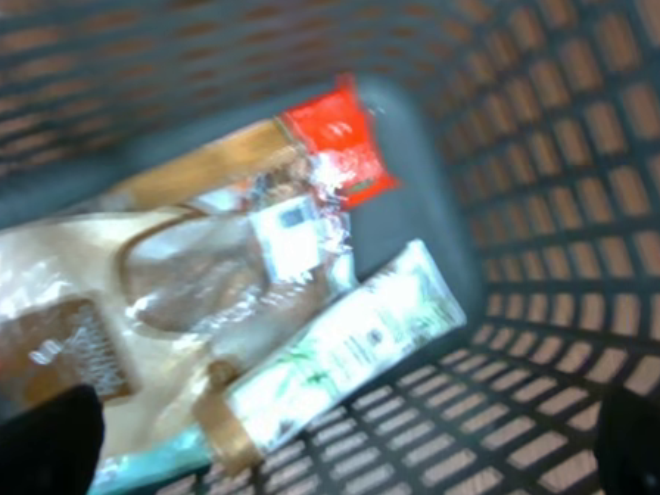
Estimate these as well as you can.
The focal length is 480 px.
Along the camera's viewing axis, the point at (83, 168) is 33.4 cm out.
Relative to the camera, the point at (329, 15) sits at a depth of 28.5 cm.
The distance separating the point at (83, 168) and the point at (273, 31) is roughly 16.5 cm.
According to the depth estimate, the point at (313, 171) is 34.4 cm from the camera.
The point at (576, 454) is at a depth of 21.0 cm.
